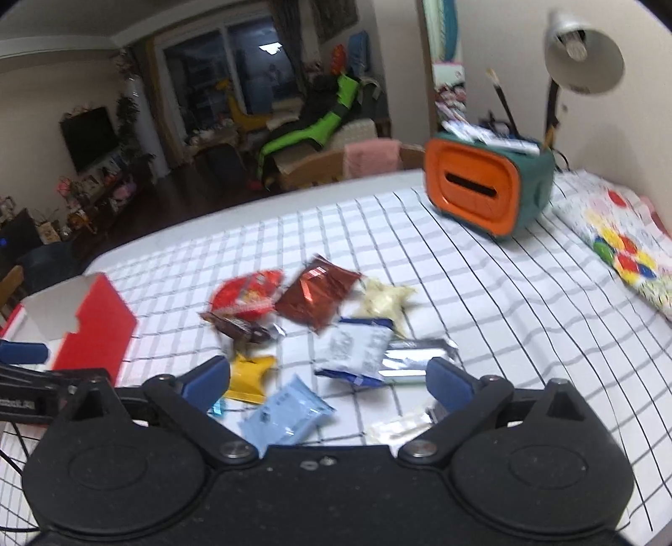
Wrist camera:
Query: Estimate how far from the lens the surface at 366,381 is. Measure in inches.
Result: 10.7
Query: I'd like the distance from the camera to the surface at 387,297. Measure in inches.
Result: 12.9
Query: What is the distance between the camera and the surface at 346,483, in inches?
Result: 1.9
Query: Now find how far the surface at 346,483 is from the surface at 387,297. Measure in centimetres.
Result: 28.6
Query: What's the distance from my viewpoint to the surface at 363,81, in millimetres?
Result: 1704
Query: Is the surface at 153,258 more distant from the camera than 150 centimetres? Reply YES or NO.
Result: NO.
